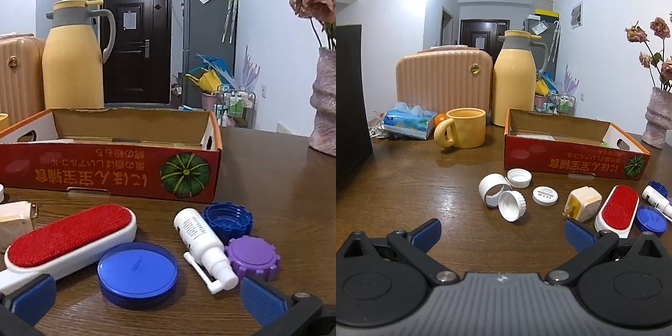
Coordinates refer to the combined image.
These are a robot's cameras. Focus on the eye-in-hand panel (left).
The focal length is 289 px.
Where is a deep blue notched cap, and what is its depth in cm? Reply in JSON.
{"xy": [228, 220], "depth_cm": 28.9}
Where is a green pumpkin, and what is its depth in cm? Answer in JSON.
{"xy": [185, 175], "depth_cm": 33.2}
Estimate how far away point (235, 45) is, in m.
2.559
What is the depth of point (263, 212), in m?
0.334
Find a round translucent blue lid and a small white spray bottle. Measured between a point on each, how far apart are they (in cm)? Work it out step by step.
Round translucent blue lid: pixel (137, 274), depth ≈ 22.4 cm
Small white spray bottle: pixel (200, 240), depth ≈ 24.5 cm
Offset in the image plane ≈ 6.0 cm
Depth offset = 24.5 - 22.4 = 2.1 cm
Total distance = √(offset in the image plane² + depth offset²) = √(6.0² + 2.1²) = 6.4 cm
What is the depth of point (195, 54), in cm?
266.9
